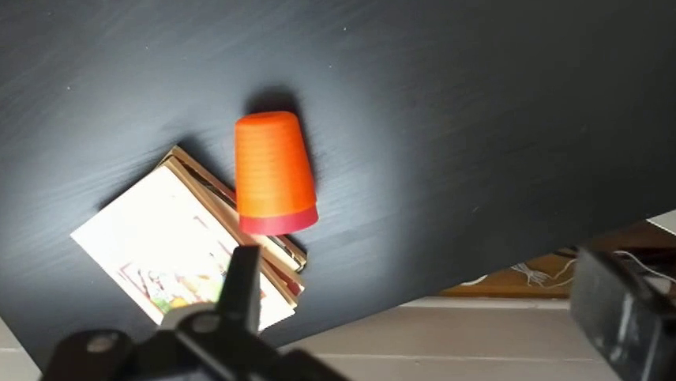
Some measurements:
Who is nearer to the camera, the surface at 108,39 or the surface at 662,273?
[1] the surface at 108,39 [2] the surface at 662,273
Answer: 1
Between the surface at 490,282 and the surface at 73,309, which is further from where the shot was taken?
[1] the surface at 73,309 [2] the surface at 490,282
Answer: 2
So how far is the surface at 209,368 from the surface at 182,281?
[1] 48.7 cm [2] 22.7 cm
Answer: 1
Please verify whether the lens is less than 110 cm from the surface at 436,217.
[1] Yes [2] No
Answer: 1
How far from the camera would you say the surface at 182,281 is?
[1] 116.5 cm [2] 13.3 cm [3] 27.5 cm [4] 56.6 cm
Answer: 4
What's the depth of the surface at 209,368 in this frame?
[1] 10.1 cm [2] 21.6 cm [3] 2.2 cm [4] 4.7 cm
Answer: 1
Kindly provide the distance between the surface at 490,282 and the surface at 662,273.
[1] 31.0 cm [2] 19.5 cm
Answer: 1
